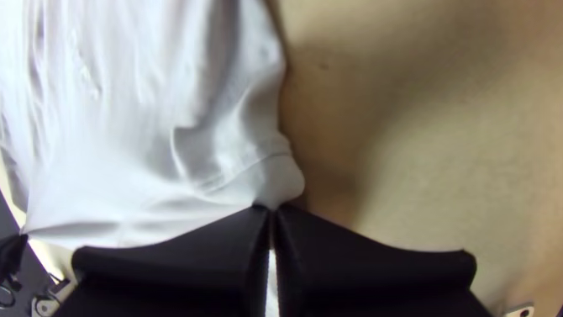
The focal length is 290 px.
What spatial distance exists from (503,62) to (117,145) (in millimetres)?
213

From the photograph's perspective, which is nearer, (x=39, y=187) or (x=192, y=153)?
(x=192, y=153)

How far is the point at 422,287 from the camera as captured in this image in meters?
0.039

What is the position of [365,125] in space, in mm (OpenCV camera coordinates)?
(35, -13, 117)

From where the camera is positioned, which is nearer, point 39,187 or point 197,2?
point 197,2

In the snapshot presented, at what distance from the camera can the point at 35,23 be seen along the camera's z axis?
15.9 centimetres

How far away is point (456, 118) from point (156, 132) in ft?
0.480

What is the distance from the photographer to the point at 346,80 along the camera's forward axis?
0.367 ft

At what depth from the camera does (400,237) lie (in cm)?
13.4

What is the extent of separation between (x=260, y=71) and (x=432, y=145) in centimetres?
7.9

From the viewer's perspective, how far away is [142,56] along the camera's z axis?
134 millimetres

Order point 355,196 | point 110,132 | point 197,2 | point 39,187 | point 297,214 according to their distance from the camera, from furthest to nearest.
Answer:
1. point 39,187
2. point 110,132
3. point 355,196
4. point 197,2
5. point 297,214

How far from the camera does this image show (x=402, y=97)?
10.7cm

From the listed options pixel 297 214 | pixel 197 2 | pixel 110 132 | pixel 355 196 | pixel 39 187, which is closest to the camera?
pixel 297 214

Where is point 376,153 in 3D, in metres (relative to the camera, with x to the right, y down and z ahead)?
(0.041, -0.002, 0.121)

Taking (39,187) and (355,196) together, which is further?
(39,187)

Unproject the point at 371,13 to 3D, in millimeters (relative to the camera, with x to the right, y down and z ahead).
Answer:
(35, -55, 97)

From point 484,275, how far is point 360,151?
10.8 cm

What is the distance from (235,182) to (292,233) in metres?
0.067

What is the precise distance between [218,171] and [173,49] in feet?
0.205

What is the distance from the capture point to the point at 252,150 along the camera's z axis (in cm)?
12.4

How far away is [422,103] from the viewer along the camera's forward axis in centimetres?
10.4

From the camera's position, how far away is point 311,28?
0.107 m
